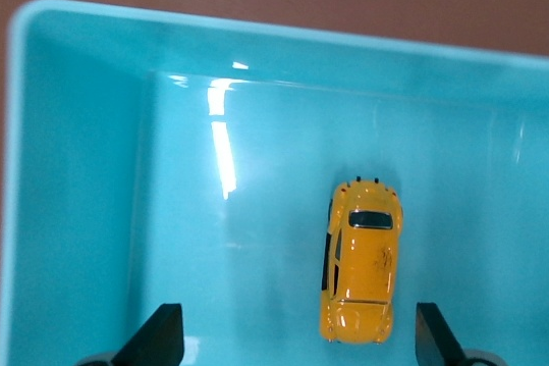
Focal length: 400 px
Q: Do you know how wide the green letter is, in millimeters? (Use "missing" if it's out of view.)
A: missing
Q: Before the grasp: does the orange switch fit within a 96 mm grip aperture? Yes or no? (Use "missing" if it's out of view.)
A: missing
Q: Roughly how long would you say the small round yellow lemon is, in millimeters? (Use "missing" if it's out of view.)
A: missing
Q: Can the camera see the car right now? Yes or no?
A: yes
